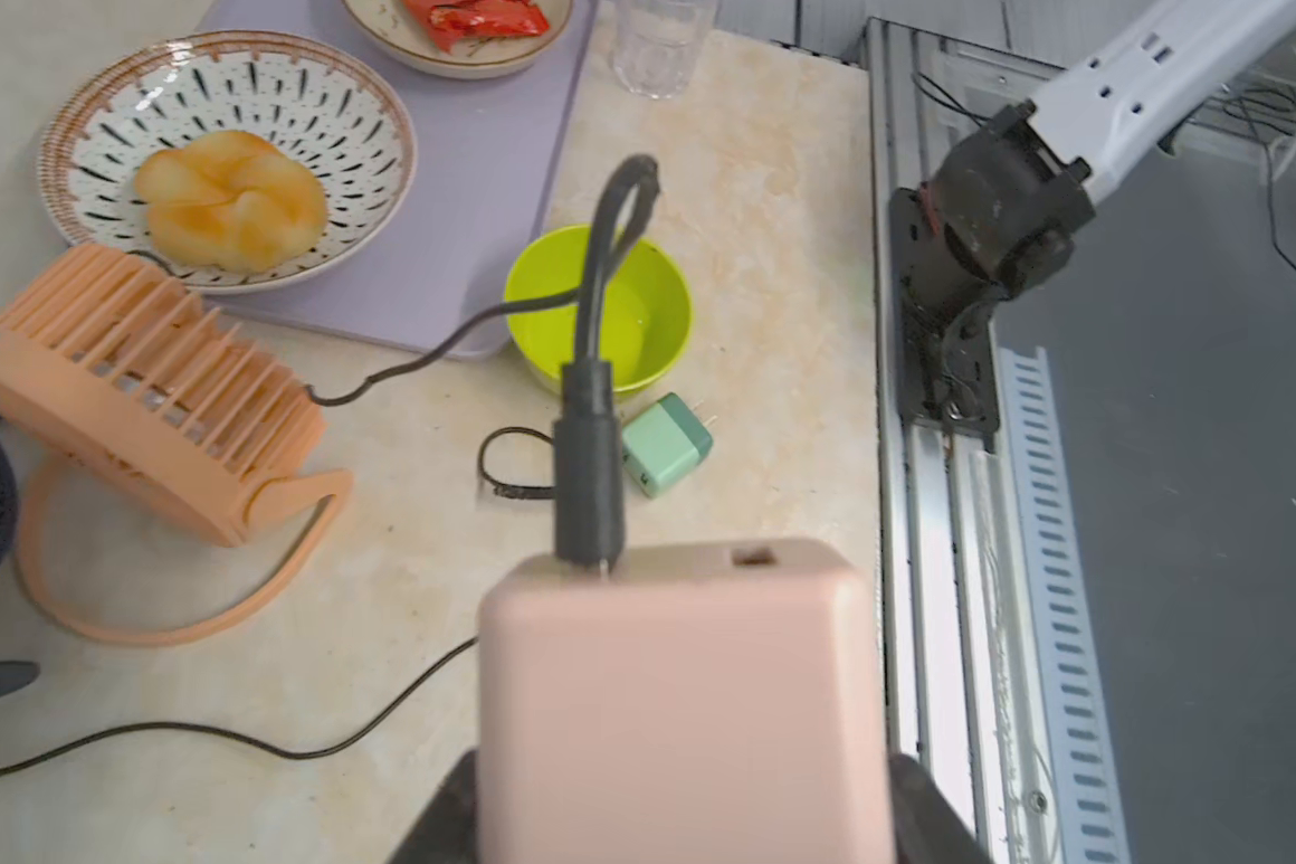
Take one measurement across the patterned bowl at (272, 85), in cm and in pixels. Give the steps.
Physical span ~ 19.6 cm
Opposite edges: (73, 96), (390, 216)
Span in pixels = sqrt((390 - 73)**2 + (216 - 96)**2) = 339 px
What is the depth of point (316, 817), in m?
0.332
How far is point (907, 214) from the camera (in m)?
0.563
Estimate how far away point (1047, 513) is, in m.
0.478
